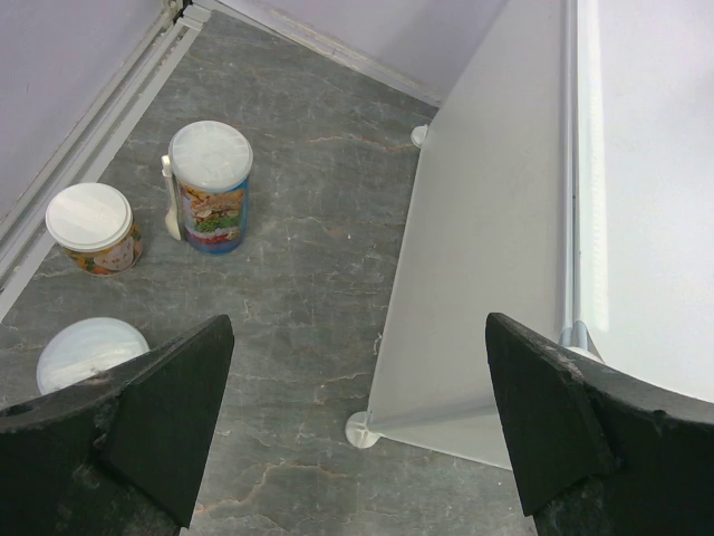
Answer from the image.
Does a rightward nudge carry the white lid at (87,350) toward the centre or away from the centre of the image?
Toward the centre.
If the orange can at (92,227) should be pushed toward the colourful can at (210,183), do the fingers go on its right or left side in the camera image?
Left.
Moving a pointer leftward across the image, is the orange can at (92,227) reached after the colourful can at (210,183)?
Yes.
